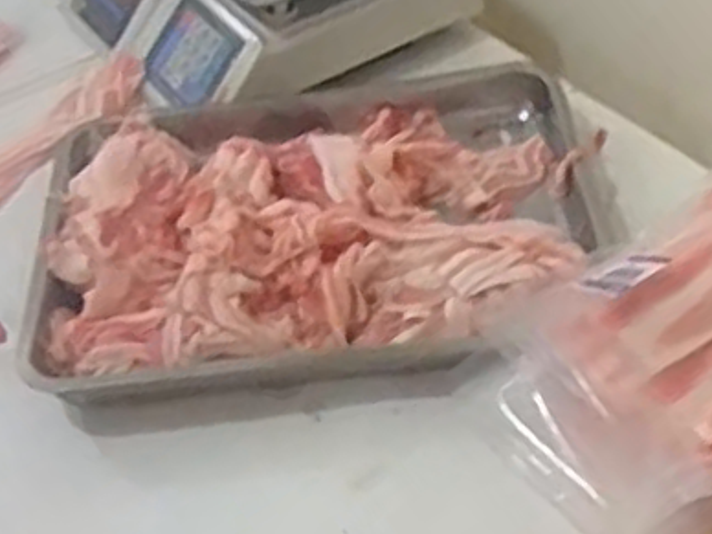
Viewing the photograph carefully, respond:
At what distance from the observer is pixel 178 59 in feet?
3.60

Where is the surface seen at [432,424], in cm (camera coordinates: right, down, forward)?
(5.3, 10.9, 75.6)

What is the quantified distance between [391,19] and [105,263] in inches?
15.74

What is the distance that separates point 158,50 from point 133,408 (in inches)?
17.50

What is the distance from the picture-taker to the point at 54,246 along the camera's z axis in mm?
879

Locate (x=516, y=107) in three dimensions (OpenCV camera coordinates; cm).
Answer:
(14.6, -14.3, 102.2)

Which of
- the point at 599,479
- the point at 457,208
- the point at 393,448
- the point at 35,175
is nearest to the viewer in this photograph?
the point at 599,479

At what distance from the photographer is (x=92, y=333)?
0.83 metres

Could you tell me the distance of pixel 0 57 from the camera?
3.961ft

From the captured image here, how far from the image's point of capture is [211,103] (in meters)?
1.05

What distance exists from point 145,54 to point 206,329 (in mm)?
428

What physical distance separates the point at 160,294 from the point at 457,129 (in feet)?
1.10

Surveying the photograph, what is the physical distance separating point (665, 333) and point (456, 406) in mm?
153

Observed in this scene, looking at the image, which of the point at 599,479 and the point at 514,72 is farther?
the point at 514,72

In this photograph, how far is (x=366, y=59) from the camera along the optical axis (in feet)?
3.56

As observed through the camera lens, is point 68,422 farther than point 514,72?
No

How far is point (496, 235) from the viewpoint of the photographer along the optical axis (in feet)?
2.80

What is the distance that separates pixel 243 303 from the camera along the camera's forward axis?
814 mm

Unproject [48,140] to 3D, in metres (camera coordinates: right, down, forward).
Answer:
(-0.287, -0.116, 1.069)

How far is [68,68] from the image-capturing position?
118.8cm

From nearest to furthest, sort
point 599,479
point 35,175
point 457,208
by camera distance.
1. point 599,479
2. point 457,208
3. point 35,175

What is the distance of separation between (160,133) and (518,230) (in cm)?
34.3
